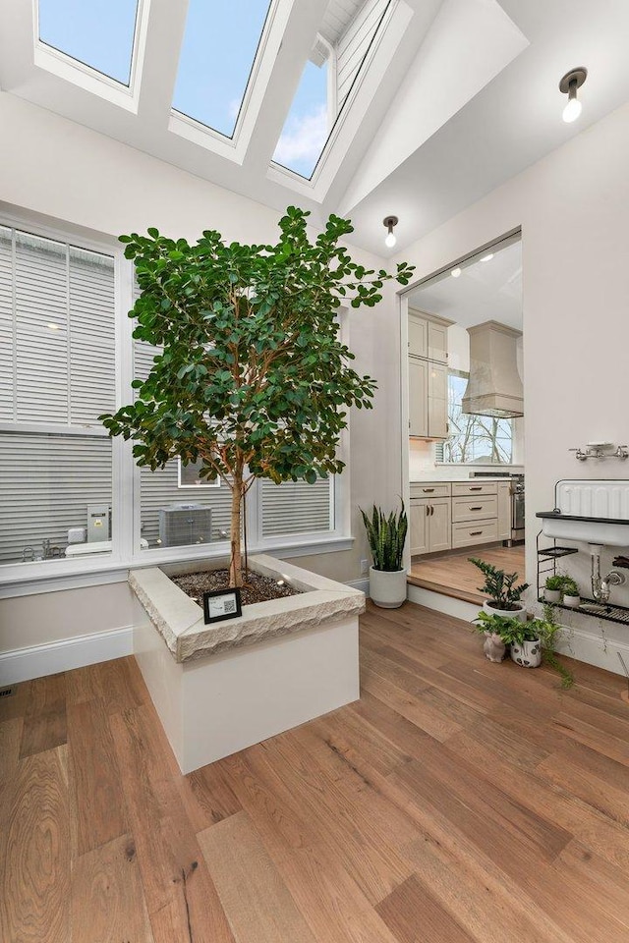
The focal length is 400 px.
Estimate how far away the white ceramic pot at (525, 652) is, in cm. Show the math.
Edge pixels: (510, 654), (541, 654)
Physical size ≈ 16.6 cm
Size in pixels = 541 - 510 = 31 px
Depth = focal length × physical size / size in pixels = 400 × 16.6 / 31 = 214.2 cm
